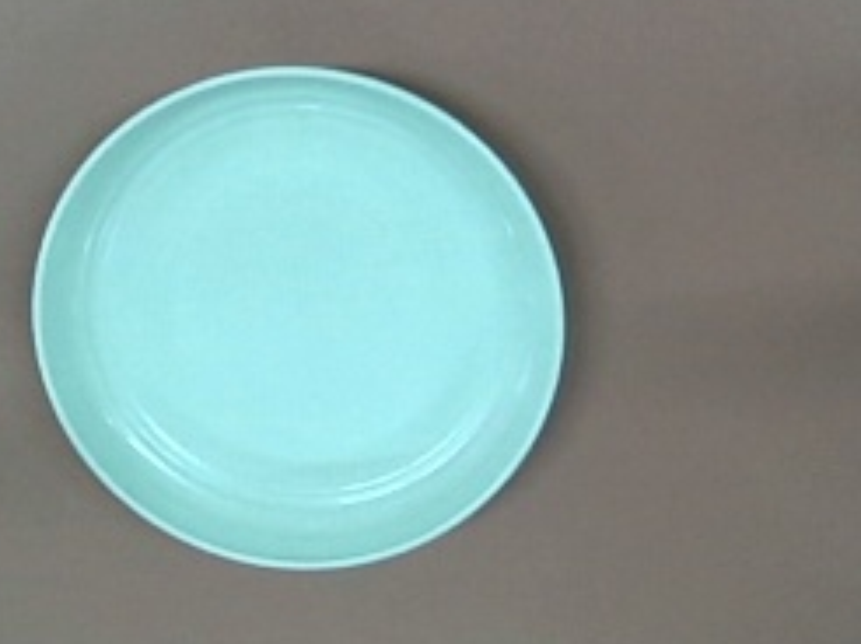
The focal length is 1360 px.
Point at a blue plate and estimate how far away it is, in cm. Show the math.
Location: (295, 281)
Edge pixels: (33, 316), (561, 316)
Size in pixels = 561 - 33 = 528 px
Physical size ≈ 19.9 cm
Distance from the camera = focal length × physical size / size in pixels = 1360 × 19.9 / 528 = 51.3 cm
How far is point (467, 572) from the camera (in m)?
0.560
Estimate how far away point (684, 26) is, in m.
0.498
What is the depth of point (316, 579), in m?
0.564
